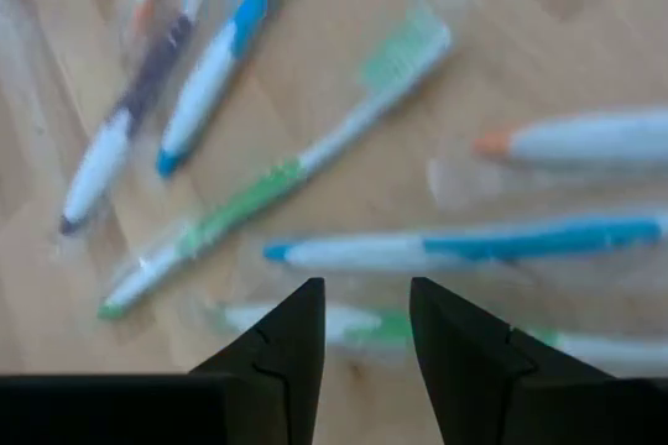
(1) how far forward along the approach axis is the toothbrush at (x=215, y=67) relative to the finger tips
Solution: 0.089 m.
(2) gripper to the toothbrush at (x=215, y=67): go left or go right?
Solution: left
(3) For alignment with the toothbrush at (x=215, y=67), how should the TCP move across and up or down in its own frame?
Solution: 0.059 m left and 0.059 m up.
